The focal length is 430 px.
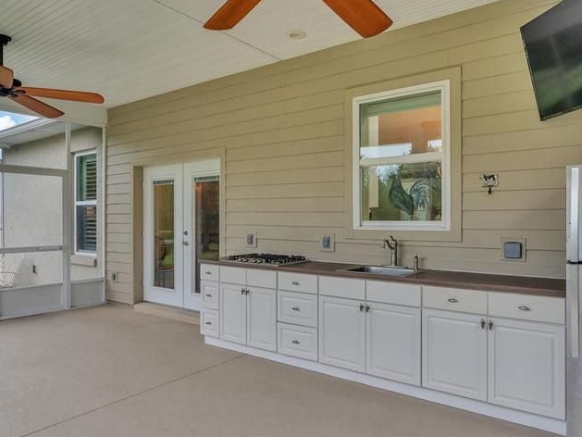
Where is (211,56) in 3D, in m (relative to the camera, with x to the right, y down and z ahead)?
(-0.81, -1.66, 4.51)

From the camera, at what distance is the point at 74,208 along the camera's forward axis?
6.53 metres

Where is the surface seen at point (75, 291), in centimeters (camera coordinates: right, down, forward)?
(-314, 107, 631)

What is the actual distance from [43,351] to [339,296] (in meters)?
3.00

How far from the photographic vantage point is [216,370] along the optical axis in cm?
366

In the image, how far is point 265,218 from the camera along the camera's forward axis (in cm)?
475

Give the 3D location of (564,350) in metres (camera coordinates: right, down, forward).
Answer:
(1.62, 0.78, 2.46)

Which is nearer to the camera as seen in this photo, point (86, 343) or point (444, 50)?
point (444, 50)

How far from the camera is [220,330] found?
429 centimetres

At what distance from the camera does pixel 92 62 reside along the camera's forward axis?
4.72 m

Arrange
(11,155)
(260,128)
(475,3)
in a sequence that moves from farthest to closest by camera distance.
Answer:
(11,155), (260,128), (475,3)

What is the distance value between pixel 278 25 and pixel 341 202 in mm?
1644

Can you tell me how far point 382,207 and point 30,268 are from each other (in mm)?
4839

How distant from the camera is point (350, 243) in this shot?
4.05 meters

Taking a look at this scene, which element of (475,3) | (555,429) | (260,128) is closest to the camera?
(555,429)

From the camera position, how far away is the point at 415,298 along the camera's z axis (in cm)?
303

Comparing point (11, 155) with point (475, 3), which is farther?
point (11, 155)

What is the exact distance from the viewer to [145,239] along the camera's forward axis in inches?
248

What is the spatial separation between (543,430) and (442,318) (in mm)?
882

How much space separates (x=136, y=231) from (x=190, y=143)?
165cm

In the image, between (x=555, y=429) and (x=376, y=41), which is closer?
(x=555, y=429)

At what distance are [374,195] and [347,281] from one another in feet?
3.22

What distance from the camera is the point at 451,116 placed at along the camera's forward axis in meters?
3.45
